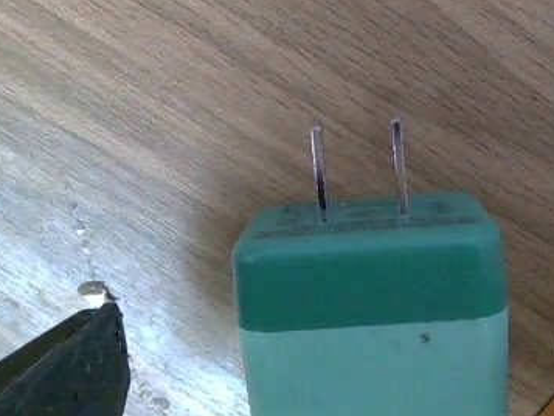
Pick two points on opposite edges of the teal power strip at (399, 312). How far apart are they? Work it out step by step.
Real size ≈ 3.9 cm
Edge pixels: (240, 322), (506, 306)
Size in pixels = √((506 - 240)² + (322 - 306)²) = 266 px
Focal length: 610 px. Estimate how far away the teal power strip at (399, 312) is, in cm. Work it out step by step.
Depth = focal length × real size / size in pixels = 610 × 3.9 / 266 = 8.9 cm
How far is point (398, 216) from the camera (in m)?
0.097
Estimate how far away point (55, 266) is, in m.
0.117
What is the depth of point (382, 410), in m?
0.090
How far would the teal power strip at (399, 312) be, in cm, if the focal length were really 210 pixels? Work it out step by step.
Depth = focal length × real size / size in pixels = 210 × 3.9 / 266 = 3.1 cm
